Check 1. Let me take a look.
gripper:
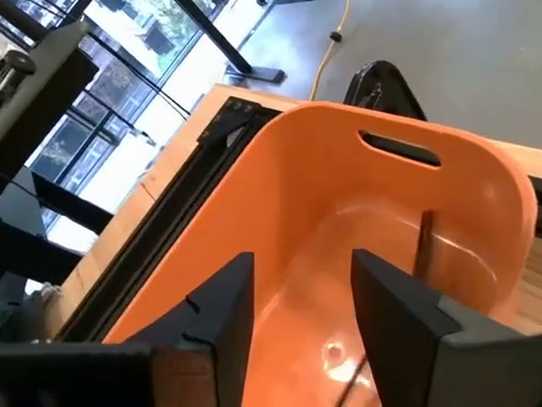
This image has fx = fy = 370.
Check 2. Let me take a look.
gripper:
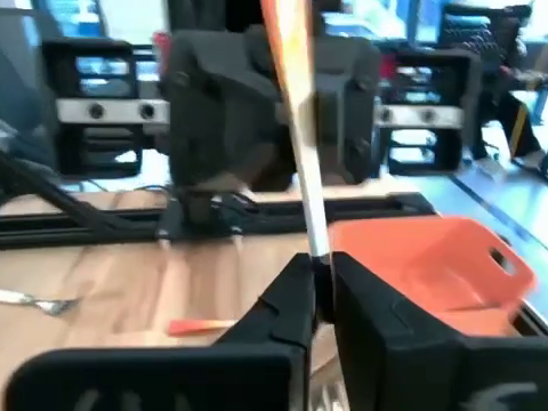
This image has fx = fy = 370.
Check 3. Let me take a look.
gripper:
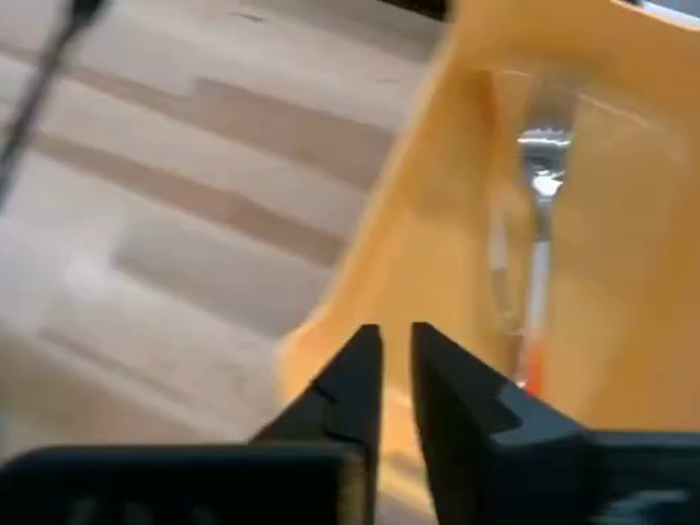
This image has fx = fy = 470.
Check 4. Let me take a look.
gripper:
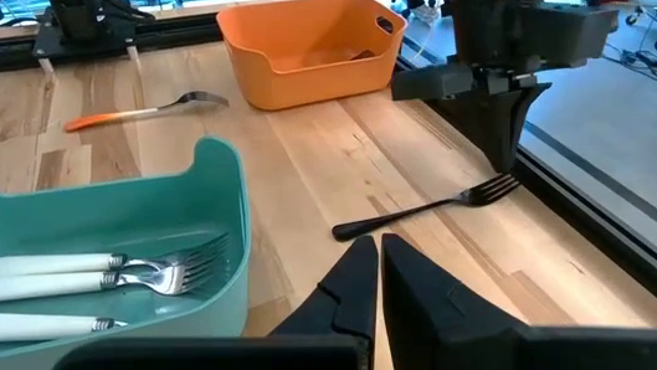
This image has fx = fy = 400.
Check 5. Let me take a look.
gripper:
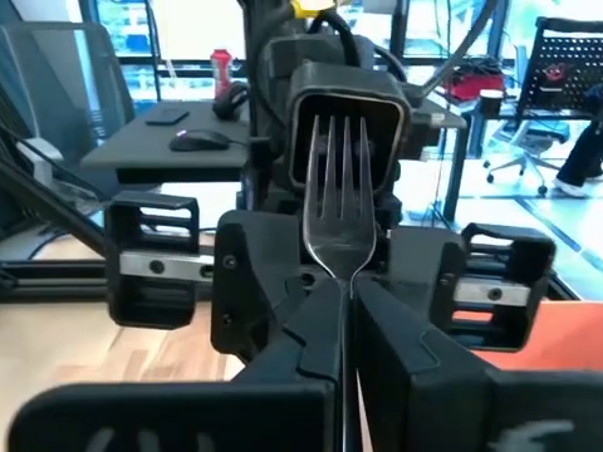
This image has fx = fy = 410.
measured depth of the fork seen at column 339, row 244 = 0.144 m.
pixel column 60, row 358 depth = 0.431 m.
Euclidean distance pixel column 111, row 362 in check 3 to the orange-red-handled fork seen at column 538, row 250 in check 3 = 0.223 m.
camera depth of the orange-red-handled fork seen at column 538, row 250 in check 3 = 0.228 m.
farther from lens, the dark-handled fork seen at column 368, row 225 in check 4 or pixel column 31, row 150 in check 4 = Pixel column 31, row 150 in check 4.
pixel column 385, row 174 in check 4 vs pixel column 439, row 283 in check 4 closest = Pixel column 439, row 283 in check 4.
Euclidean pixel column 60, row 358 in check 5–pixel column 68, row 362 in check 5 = 0.012 m.
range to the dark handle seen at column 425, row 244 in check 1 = 0.193 m.
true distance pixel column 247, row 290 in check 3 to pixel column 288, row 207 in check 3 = 0.047 m.
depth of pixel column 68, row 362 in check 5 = 0.426 m.
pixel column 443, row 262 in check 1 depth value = 0.187 m.
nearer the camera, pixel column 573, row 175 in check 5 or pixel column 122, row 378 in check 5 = Pixel column 122, row 378 in check 5.
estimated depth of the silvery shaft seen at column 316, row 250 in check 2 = 0.101 m.
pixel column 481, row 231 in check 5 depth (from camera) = 0.171 m.
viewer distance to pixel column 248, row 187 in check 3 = 0.246 m.
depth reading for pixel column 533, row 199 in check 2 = 2.569 m.
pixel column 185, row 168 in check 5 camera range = 0.830 m.
